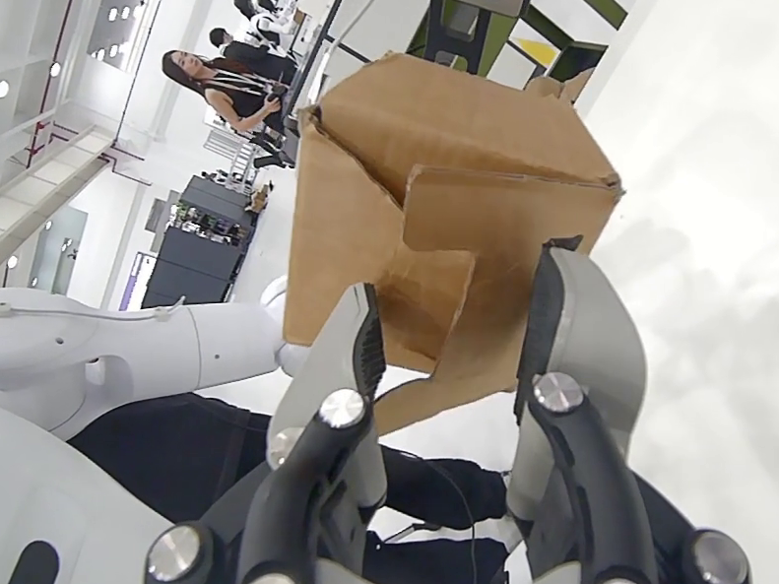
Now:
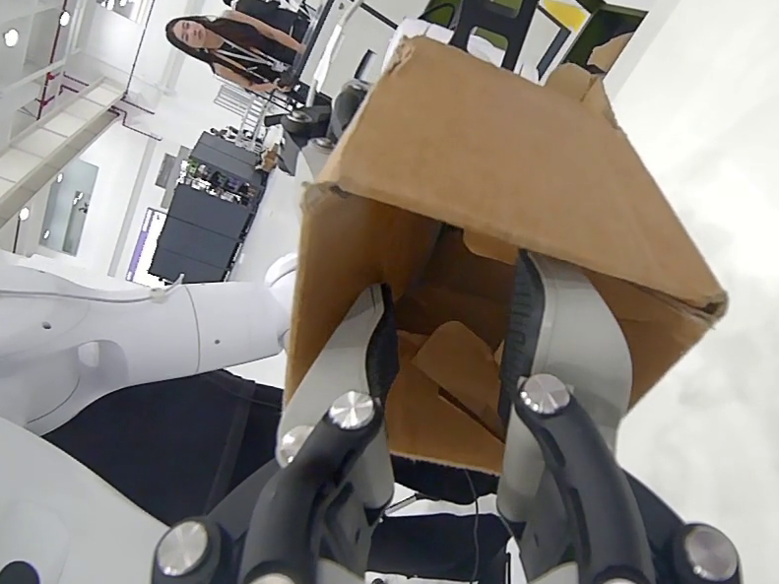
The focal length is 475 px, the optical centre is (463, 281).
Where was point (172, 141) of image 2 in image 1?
[162, 186]
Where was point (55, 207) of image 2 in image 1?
[44, 254]
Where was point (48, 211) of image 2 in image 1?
[37, 258]
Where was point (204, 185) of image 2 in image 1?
[194, 228]
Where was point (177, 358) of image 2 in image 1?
[179, 373]
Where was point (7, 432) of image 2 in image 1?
[29, 430]
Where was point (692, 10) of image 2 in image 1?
[647, 41]
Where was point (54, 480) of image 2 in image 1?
[71, 472]
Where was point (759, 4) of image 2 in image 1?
[705, 33]
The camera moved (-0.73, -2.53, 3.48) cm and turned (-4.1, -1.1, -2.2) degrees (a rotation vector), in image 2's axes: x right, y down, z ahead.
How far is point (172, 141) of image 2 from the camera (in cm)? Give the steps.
Match in image 1: (162, 186)
Lens distortion: small
Corrected for the turn = (162, 186) rotated by (4.1, 1.1, 2.2) degrees = (174, 140)
Parallax in x = 174 − 172 = 2 px, too small to triangulate
Estimated depth ≈ 511.7 cm
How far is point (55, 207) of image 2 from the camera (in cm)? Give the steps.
Match in image 1: (44, 254)
Lens distortion: too large to triangulate
Estimated depth ≈ 474.7 cm
